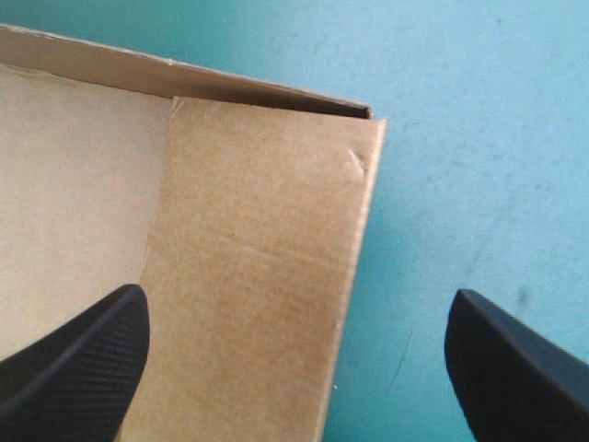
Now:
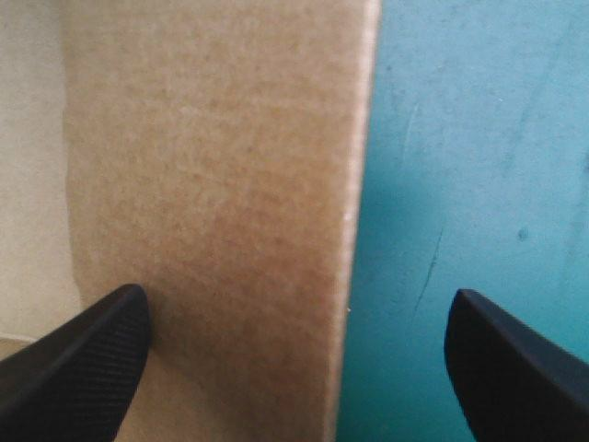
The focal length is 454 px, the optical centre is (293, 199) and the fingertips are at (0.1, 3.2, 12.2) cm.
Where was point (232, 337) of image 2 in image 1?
[257, 390]
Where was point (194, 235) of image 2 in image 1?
[239, 323]
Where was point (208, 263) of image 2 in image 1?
[247, 342]
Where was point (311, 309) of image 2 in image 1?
[312, 377]
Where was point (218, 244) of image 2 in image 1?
[256, 331]
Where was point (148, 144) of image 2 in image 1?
[216, 262]
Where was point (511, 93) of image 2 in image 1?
[467, 239]
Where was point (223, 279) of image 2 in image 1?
[256, 353]
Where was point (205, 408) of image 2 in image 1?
[230, 437]
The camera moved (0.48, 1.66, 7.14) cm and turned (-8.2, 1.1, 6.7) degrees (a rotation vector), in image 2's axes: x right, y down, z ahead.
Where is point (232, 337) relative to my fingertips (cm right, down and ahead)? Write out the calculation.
In image 1: (257, 390)
Lens distortion: small
Without the rotation = (257, 390) rotated by (8.2, -1.1, -6.7) degrees = (268, 321)
Disparity in x = 268 - 232 = 36 px
Pixels from centre = 268 - 293 = -25 px
Depth = (focal length * move right - pixels from centre * move ahead) / disparity = (454 * 0.48 - (-25) * 7.14) / 36 = (217.92 - (-178.5)) / 36 = 396.42 / 36 = 11.0 cm
Right of the camera = (x - centre x) * depth / focal length = (232 - 293) * 11.0 / 454 = -1.5 cm
Down from the camera = (y - centre y) * depth / focal length = (337 - 199) * 11.0 / 454 = 3.3 cm
Offset = (right, down, depth) - fingertips = (-1.5, 3.3, 11.0) - (0.1, 3.2, 12.2) = (-1.6, 0.1, -1.2) cm
If I closed now, would that point be between the fingertips? yes
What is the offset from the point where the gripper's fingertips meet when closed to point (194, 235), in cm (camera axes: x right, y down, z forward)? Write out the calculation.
In image 1: (239, 323)
Lens distortion: small
Without the rotation = (239, 323) rotated by (8.2, -1.1, -6.7) degrees = (243, 261)
Disparity in x = 243 - 194 = 49 px
Pixels from centre = 243 - 293 = -50 px
Depth = (focal length * move right - pixels from centre * move ahead) / disparity = (454 * 0.48 - (-50) * 7.14) / 49 = (217.92 - (-357)) / 49 = 574.92 / 49 = 11.7 cm
Right of the camera = (x - centre x) * depth / focal length = (194 - 293) * 11.7 / 454 = -2.6 cm
Down from the camera = (y - centre y) * depth / focal length = (235 - 199) * 11.7 / 454 = 0.9 cm
Offset = (right, down, depth) - fingertips = (-2.6, 0.9, 11.7) - (0.1, 3.2, 12.2) = (-2.7, -2.3, -0.5) cm
If I closed now, would that point be between the fingertips? no
